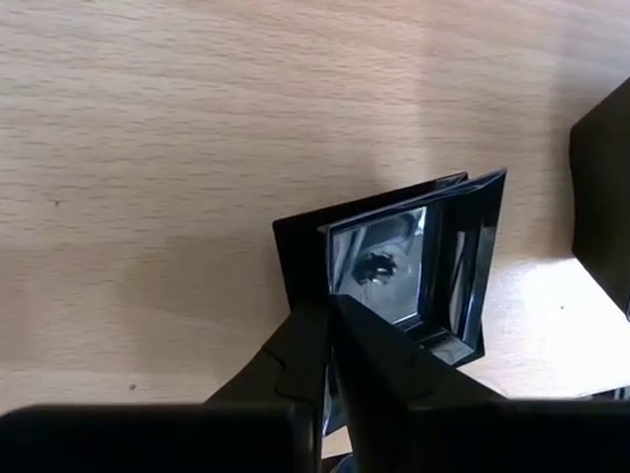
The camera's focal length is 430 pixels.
Input: what depth is the point at [116, 192] at
(Unit: millimeters) No need to be exact. Leave out the unit.
Output: 109
Input: If I drew a straight line from the small square plate at [403, 256] to the point at [42, 104], how long would it be? (Unit: millimeters) No need to be exact. Leave out the unit.
Output: 107
Input: The point at [51, 61] to the point at [519, 293], how far? (Unit: millimeters) No need to be exact. Leave out the unit.
Output: 174
Input: Estimate depth: the point at [474, 157]. (Unit: millimeters) No need to be exact. Leave out the unit.
Output: 153
Input: If I'm looking through this camera, how far away is the small square plate at [403, 256]? (Unit: millimeters) No need to be exact. Leave out the unit.
Output: 133
Input: How far is the point at [519, 293] beyond the point at [126, 250] as seen from the camera? (Unit: millimeters) No need to be exact. Leave out the unit.
Output: 59
Input: Could you estimate how far the point at [51, 61] is from the camera? (Unit: millimeters) No need to be exact. Leave out the unit.
Output: 99
Input: Distance of the point at [42, 104] from the lens? (Unit: millimeters) No need to be exact. Leave out the unit.
Output: 100
